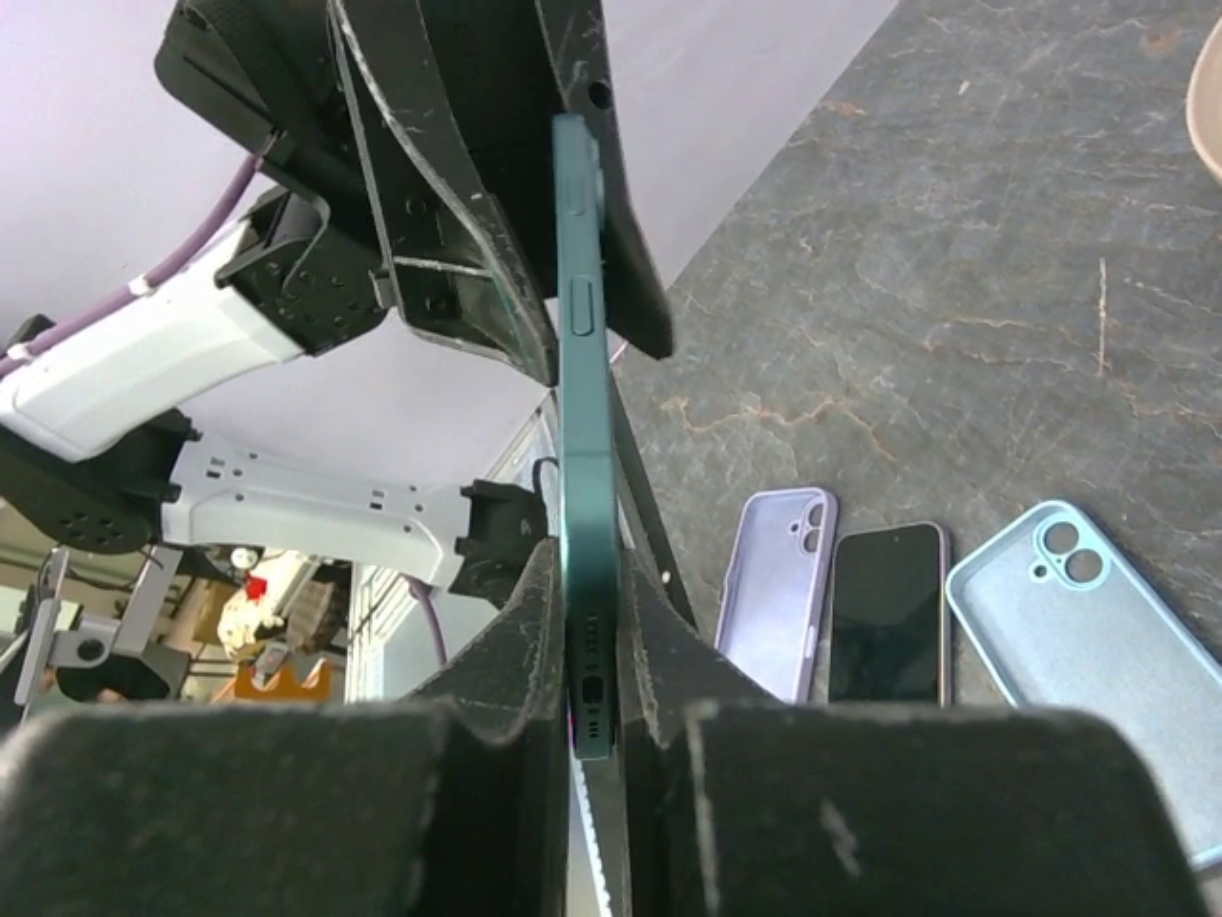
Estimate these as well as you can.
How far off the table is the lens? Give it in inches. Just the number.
14.3
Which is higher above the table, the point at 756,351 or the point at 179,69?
point at 179,69
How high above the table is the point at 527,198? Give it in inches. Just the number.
12.0
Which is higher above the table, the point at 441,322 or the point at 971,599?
point at 441,322
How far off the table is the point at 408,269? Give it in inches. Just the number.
12.5
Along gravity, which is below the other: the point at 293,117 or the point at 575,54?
point at 575,54
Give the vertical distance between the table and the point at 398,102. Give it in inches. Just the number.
13.5
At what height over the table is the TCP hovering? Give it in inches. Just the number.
11.1
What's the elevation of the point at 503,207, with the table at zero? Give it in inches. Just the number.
12.2
